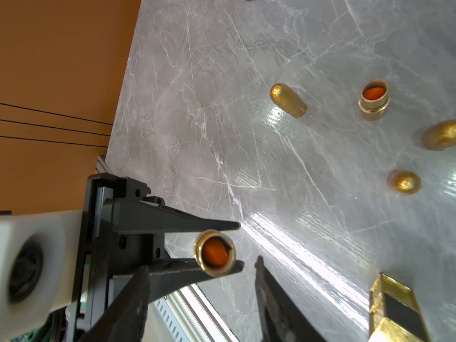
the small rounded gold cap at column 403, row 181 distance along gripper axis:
64 millimetres
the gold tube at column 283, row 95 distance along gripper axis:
122 millimetres
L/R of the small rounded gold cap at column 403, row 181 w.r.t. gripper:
Right
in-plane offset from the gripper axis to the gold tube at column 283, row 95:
Right by 73 millimetres, up by 64 millimetres
